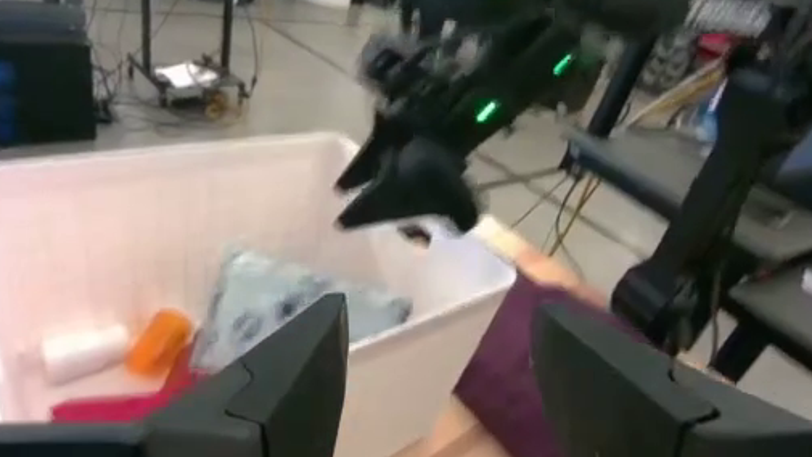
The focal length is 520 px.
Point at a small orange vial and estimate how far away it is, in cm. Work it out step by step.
Position in the image: (164, 340)
Endpoints: (139, 373), (182, 313)
Size in pixels = √((182 − 139)² + (373 − 313)²) = 74 px
Actual size ≈ 7.1 cm
Depth = focal length × actual size ÷ size in pixels = 520 × 7.1 ÷ 74 = 49.9 cm
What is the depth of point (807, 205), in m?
0.937
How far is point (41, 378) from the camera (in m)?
0.475
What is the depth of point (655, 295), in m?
0.600
